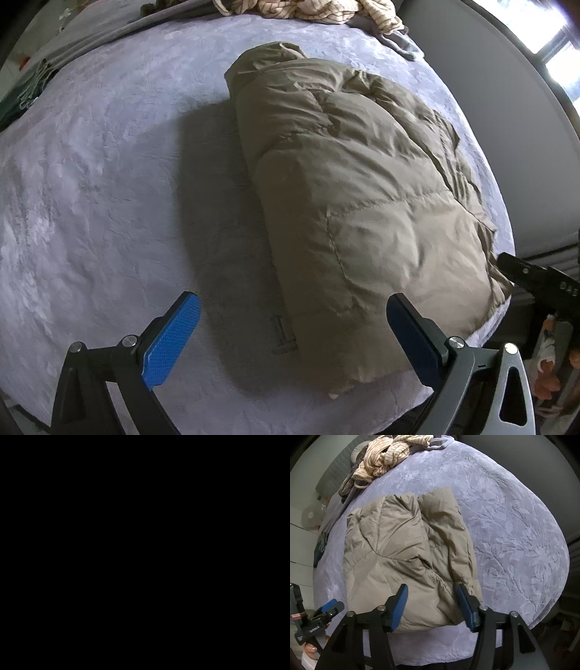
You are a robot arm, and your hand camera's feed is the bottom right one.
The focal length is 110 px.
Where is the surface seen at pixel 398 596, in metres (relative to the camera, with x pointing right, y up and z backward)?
(-0.030, -0.034, -0.092)

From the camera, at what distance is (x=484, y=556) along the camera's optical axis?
0.628ft

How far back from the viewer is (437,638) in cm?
17.3

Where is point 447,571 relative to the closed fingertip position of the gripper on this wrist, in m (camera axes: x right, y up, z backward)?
(0.019, 0.017, -0.024)

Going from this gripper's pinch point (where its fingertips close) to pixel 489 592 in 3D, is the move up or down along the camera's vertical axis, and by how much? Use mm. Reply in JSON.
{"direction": "down", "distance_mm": 24}

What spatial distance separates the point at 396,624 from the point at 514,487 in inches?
13.93

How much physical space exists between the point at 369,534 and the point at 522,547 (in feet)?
0.973

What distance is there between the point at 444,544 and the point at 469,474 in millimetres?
258

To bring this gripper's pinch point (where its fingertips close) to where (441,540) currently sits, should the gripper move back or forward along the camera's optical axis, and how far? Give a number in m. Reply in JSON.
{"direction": "forward", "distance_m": 0.042}

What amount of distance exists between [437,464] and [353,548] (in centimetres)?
39.6

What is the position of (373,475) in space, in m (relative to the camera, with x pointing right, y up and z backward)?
(-0.374, 0.519, -0.480)

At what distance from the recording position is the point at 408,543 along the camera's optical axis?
6.28 inches

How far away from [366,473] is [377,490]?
8.34 inches

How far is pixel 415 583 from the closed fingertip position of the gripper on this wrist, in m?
0.032

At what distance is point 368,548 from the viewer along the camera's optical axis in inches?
6.90

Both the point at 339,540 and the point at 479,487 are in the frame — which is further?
the point at 339,540

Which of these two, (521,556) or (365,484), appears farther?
(365,484)

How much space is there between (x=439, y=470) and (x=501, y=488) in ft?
0.726

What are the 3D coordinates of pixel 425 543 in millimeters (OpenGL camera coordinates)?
(-10, 21, -166)

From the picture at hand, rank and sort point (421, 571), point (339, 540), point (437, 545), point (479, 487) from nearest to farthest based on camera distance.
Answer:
1. point (421, 571)
2. point (437, 545)
3. point (479, 487)
4. point (339, 540)

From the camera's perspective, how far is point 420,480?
319 mm

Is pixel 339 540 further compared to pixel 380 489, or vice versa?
pixel 339 540

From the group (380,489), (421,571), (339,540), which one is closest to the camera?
(421,571)

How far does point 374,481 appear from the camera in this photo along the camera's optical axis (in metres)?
0.509

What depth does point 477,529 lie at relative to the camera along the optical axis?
0.214m

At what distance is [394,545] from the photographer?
164 millimetres

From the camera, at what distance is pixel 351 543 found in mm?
189
